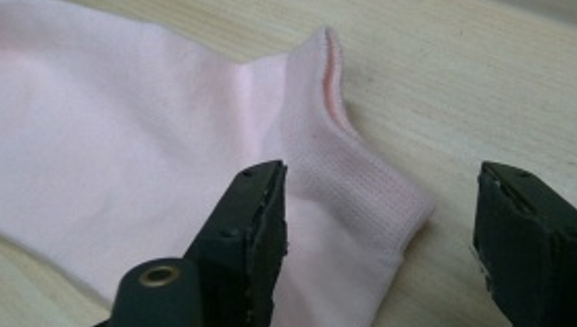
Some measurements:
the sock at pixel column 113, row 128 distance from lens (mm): 156
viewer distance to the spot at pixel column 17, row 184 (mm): 159
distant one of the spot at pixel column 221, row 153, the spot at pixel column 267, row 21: spot at pixel column 267, row 21
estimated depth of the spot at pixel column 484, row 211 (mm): 86
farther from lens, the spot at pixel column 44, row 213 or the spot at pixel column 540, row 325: spot at pixel column 44, row 213
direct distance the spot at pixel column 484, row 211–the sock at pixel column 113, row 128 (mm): 120
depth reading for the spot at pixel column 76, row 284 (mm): 143
